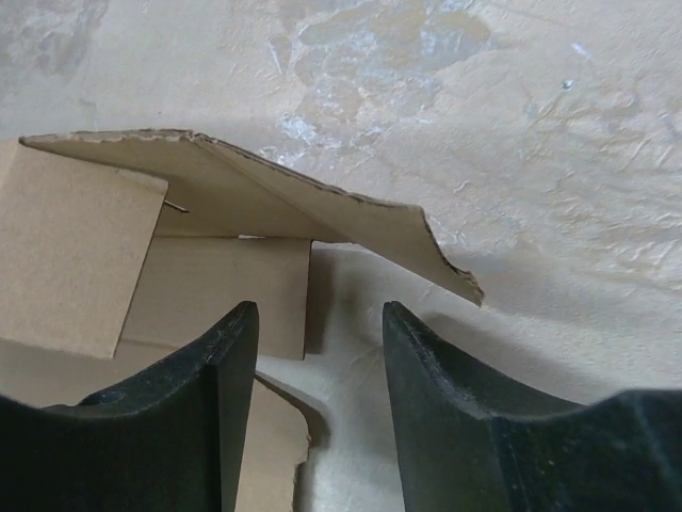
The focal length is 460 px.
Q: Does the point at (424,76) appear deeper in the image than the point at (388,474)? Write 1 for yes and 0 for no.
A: 1
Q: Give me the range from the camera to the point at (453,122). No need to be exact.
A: 17 centimetres.
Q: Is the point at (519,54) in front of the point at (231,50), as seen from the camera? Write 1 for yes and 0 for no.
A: 1
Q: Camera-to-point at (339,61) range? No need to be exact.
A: 20 centimetres.
